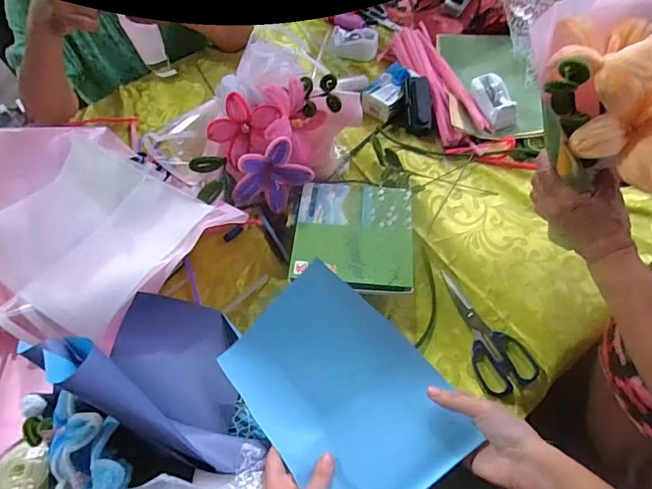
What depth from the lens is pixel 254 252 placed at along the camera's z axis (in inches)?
25.96

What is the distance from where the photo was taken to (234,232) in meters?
0.670

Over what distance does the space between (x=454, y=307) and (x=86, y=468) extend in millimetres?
472

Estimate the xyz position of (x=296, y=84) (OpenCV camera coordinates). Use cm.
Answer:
(-4.5, -24.6, 66.1)

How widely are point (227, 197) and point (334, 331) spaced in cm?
29.9

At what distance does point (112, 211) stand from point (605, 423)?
733 millimetres

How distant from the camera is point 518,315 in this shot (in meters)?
0.589

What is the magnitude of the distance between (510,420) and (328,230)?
34.2 cm

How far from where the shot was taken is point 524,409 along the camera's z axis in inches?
21.04

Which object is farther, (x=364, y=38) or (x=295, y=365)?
(x=364, y=38)

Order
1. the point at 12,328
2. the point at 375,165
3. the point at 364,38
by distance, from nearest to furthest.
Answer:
the point at 12,328 < the point at 375,165 < the point at 364,38

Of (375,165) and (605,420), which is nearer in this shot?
(605,420)

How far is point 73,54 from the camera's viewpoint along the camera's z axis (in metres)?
0.853

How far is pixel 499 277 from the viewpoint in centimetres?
62.0

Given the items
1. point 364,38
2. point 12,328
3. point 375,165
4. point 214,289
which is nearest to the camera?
point 12,328

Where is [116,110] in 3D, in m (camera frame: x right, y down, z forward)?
(-0.412, -0.264, 0.843)

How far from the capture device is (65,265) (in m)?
0.583

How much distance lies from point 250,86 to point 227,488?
55.2 centimetres

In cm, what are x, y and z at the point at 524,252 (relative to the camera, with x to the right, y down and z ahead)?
(29.8, 1.2, 64.5)

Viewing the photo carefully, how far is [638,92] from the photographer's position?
1.271 feet

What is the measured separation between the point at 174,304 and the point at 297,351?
0.185 metres

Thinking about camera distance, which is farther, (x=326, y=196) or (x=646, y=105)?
(x=326, y=196)

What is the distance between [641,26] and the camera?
1.378ft
